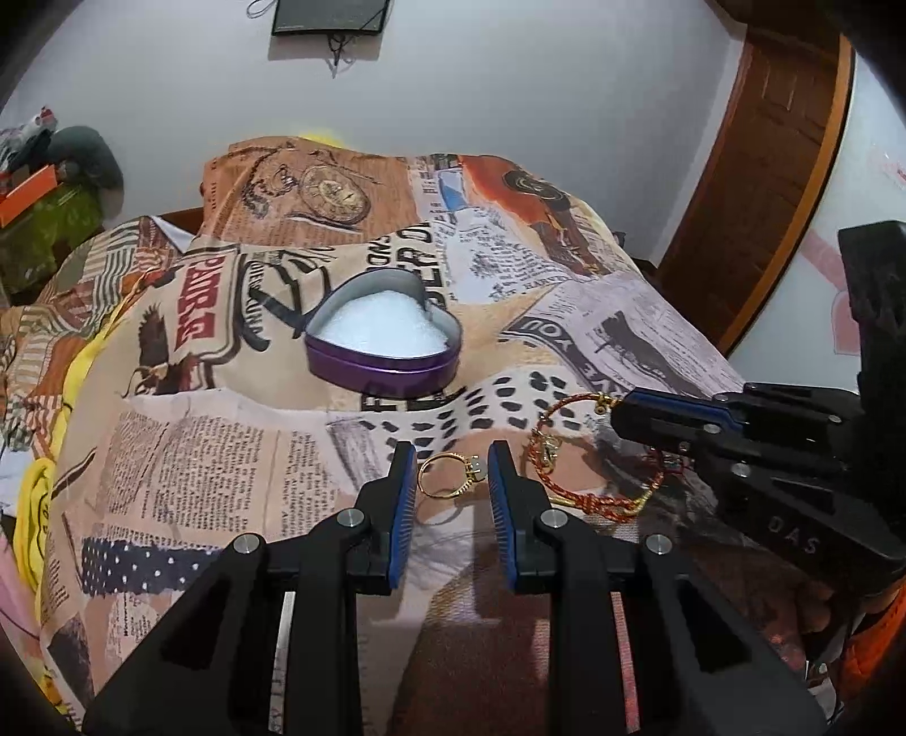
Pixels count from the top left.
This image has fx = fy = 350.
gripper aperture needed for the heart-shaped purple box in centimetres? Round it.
10 cm.
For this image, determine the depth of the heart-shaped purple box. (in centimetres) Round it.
21 cm.
